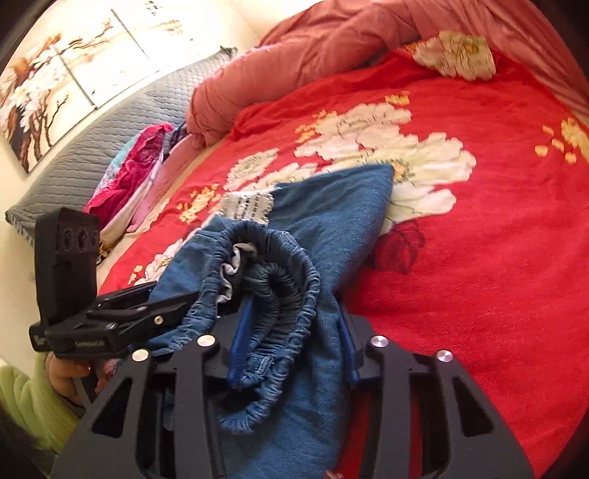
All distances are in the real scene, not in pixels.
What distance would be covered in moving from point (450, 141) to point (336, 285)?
19.1 cm

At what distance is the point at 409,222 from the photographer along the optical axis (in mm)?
133

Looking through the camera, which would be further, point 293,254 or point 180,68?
point 180,68

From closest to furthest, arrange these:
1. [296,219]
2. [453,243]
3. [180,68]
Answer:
[453,243]
[296,219]
[180,68]

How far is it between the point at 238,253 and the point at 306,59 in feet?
1.838

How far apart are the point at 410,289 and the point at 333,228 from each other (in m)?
0.058

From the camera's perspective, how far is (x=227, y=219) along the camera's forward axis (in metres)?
0.194

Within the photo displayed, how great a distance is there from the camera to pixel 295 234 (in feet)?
0.497

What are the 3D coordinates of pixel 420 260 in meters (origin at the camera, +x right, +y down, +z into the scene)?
(0.071, 0.010, 0.111)

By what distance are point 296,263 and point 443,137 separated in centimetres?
20.3

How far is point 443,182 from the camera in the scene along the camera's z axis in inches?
5.58

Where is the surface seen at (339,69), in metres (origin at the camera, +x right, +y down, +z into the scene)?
(0.109, -0.401, 0.404)

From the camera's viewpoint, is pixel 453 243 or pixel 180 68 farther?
pixel 180 68

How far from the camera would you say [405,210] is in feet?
0.466

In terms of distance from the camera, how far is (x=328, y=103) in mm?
401

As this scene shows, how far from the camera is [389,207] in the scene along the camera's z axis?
0.152 m

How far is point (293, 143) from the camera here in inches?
13.58

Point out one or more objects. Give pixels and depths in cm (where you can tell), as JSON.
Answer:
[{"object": "grey quilted headboard", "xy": [92, 136]}, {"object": "gathered elastic waistband", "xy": [279, 294], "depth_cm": 11.6}]
